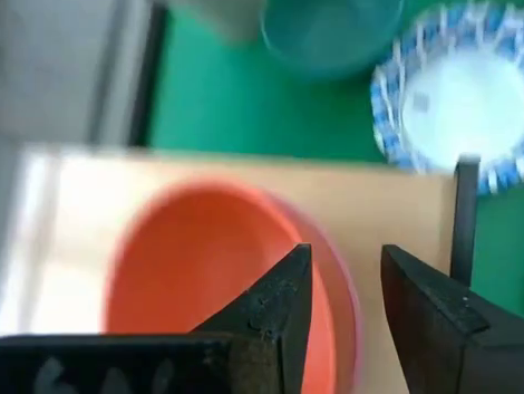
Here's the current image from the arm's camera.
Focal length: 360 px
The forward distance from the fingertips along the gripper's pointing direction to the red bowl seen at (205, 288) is 0.12 meters.
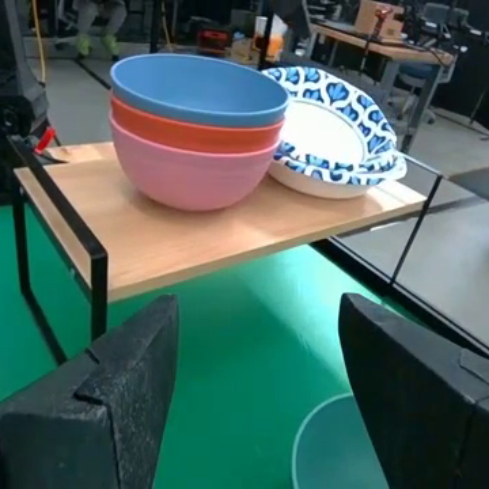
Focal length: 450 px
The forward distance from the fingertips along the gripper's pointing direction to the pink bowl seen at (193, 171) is 0.24 meters.
